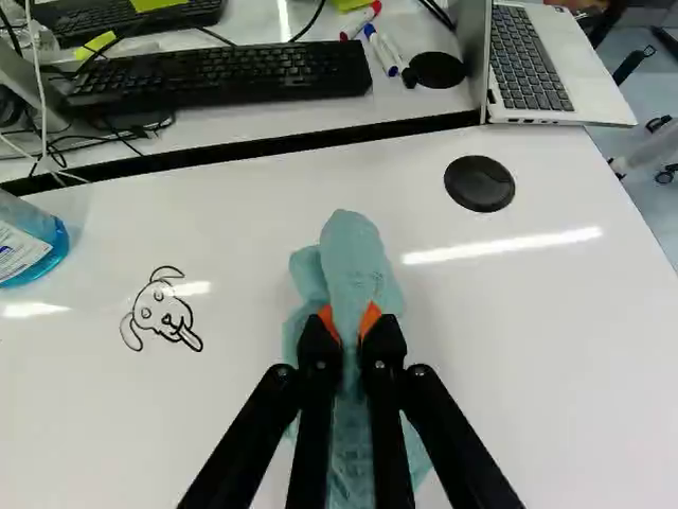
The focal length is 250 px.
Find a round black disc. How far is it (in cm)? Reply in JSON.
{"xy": [481, 183], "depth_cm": 32.8}
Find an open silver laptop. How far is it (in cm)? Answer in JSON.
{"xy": [608, 107], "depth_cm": 35.6}
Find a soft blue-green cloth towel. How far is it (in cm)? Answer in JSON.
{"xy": [356, 255], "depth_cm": 16.4}
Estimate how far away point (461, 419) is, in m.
0.101
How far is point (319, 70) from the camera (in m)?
0.363
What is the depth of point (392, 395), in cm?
11.0
